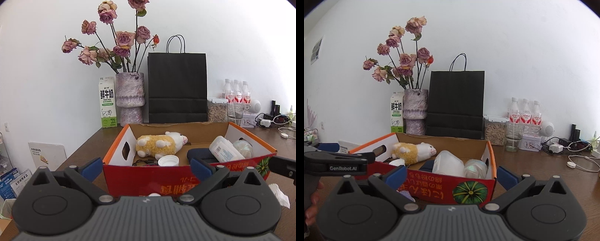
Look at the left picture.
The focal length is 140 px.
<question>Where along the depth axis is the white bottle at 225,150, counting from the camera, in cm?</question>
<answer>23.3 centimeters</answer>
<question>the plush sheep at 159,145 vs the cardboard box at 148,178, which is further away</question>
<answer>the plush sheep</answer>
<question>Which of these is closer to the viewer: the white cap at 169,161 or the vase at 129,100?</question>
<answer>the white cap</answer>
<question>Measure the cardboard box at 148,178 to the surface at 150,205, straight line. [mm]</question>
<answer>146 millimeters</answer>
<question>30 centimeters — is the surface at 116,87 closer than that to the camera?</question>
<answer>nope</answer>
